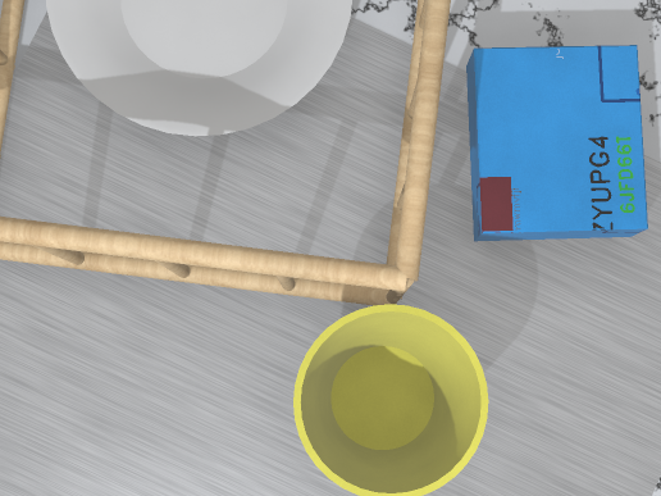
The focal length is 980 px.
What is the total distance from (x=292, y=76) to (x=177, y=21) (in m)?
0.066

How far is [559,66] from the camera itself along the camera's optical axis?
463mm

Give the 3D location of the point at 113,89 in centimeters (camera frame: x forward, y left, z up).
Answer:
(47.5, 10.3, 7.5)

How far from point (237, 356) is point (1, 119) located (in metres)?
0.160

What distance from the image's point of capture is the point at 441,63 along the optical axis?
0.389 m

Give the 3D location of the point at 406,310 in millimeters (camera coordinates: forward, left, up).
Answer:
(400, -31, -26)

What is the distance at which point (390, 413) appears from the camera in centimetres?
46.6

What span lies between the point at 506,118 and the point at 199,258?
16.9cm

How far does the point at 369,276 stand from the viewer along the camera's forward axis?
0.376 metres

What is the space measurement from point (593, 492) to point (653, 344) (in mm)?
79

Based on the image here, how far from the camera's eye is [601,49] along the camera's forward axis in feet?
1.521

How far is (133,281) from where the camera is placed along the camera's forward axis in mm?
479

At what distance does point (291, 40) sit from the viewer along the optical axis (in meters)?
0.486

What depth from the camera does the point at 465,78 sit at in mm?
491

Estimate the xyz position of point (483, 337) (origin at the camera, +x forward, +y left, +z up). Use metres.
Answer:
(0.474, -0.075, -0.044)

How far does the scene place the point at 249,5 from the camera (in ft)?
1.616
